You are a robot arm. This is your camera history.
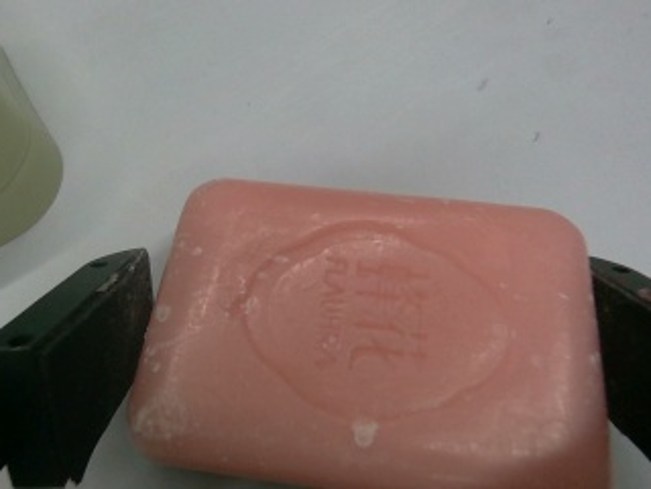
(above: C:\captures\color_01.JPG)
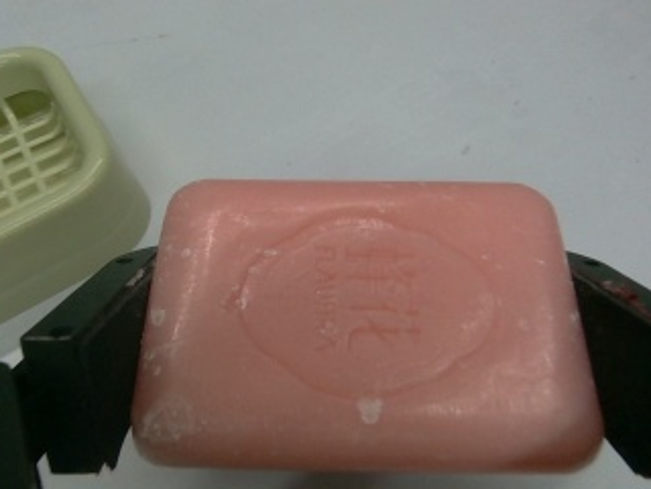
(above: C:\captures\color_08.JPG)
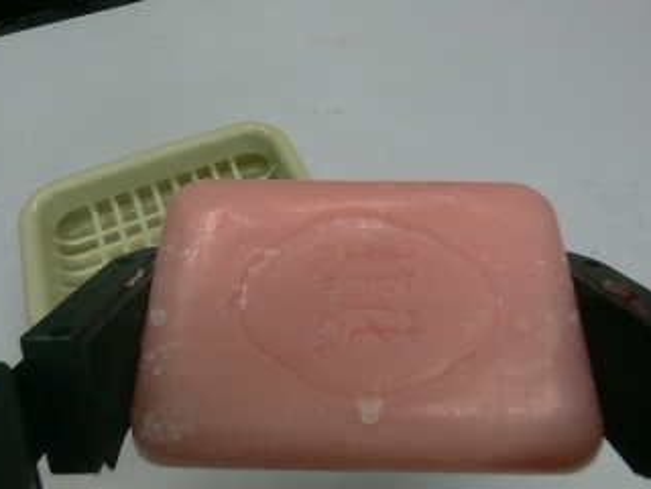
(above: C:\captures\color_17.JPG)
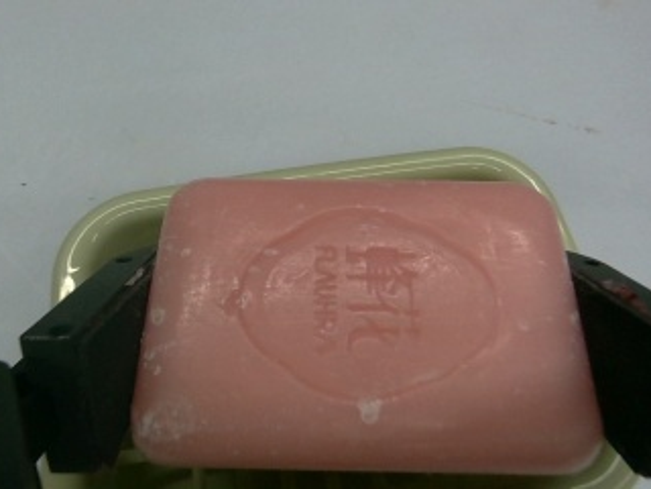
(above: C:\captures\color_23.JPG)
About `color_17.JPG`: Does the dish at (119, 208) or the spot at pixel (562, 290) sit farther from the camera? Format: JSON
{"value": "dish at (119, 208)"}
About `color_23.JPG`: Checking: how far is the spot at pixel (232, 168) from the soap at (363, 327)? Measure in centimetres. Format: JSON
{"value_cm": 9.1}
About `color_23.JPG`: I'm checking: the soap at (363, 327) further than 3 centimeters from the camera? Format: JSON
{"value": true}
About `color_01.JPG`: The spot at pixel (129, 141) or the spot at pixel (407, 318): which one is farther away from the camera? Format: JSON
{"value": "spot at pixel (129, 141)"}
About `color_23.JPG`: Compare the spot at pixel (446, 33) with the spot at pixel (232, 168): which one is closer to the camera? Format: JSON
{"value": "spot at pixel (232, 168)"}
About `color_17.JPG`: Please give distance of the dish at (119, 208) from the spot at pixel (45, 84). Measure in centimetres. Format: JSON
{"value_cm": 14.0}
